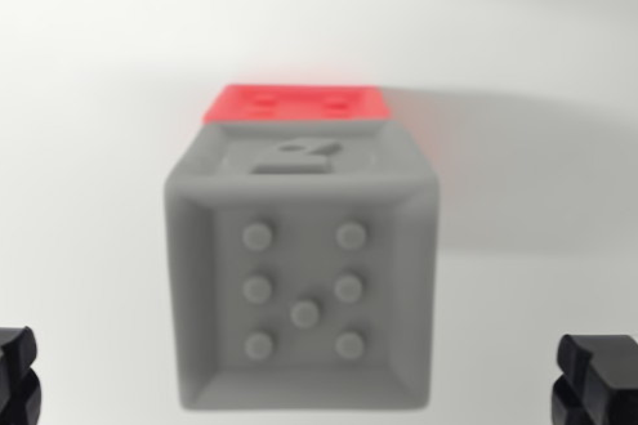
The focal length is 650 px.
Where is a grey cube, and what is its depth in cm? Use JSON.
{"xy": [302, 223], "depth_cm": 13.3}
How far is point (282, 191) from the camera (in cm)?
13.0
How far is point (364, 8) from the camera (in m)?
0.222
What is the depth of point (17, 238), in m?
0.246
